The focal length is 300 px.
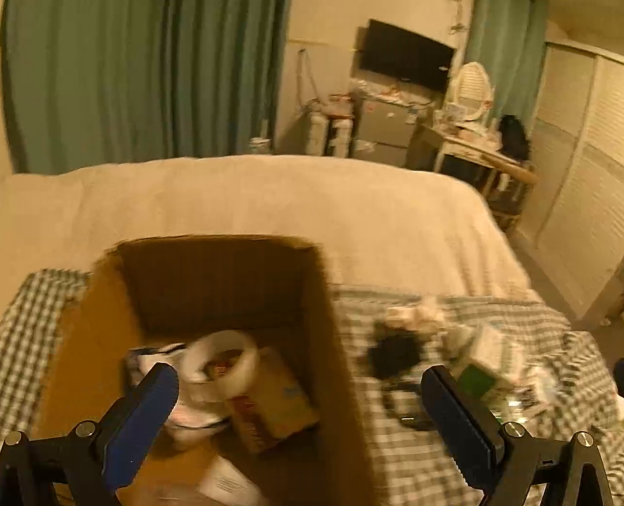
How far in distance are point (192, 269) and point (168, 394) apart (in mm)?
219

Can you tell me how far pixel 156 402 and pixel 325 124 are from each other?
1889 mm

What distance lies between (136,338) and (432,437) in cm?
37.7

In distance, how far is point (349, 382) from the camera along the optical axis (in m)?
0.19

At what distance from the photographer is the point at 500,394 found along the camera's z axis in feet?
0.89

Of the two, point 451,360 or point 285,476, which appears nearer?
point 285,476

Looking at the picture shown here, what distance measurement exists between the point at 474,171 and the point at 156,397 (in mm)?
2463

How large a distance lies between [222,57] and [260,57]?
0.29m

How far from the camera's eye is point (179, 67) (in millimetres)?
1742

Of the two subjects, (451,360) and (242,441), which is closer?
(242,441)

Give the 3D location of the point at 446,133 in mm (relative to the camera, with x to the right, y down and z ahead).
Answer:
(997, -910, 1933)

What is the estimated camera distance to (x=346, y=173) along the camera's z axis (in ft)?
2.06

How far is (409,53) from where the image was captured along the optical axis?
1.79 metres

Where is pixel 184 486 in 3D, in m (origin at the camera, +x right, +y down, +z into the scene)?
(-0.121, 0.220, 0.199)

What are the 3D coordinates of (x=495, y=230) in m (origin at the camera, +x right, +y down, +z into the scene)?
(0.475, -0.070, 0.666)

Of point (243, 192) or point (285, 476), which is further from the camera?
point (243, 192)

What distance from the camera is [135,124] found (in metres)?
1.54

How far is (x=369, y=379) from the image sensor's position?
0.34 m

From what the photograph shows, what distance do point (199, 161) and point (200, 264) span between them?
427mm

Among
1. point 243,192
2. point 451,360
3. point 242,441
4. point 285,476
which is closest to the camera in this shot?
point 285,476

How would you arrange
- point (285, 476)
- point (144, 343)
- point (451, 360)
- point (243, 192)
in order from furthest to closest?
point (243, 192), point (451, 360), point (144, 343), point (285, 476)

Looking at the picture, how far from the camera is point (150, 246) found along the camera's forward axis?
0.27m

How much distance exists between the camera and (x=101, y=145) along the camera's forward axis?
115.7 centimetres
